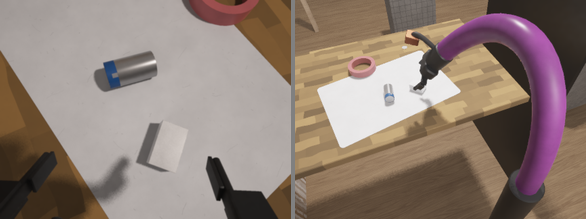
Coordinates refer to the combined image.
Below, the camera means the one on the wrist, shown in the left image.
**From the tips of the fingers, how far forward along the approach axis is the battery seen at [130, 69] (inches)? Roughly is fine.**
5 in

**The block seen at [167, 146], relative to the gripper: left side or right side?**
right

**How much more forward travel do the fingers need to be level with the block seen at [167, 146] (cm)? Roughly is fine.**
7 cm

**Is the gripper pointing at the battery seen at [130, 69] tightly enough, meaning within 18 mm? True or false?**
false

